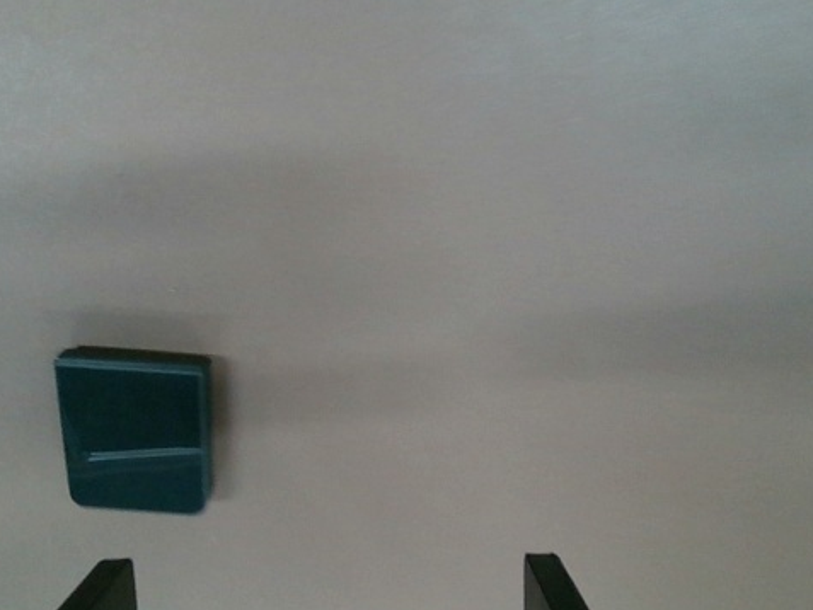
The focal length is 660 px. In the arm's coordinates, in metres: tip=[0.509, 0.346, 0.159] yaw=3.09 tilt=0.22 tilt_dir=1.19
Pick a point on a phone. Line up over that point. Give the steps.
Phone: at (135, 433)
Going straight down, the gripper lands at: (372, 344)
Offset right in the picture ≈ -0.113 m
Offset up in the picture ≈ -0.040 m
Picture right, in the arm's axes = (cos(yaw), sin(yaw)) = (cos(3.09), sin(3.09)) = (-0.999, 0.052)
Picture up, in the arm's axes = (-sin(yaw), cos(yaw)) = (-0.052, -0.999)
Move = offset right × picture right + offset up × picture up = -0.113 × (-0.999, 0.052) + (-0.040) × (-0.052, -0.999) = (0.115, 0.034) m
New position = tip + move = (0.509, 0.346) + (0.115, 0.034) = (0.624, 0.380) m
Distance to move = √(0.115² + 0.034²) = 0.120 m
Lined up already (within 0.02 m)? 0.120 ≥ 0.02, so no
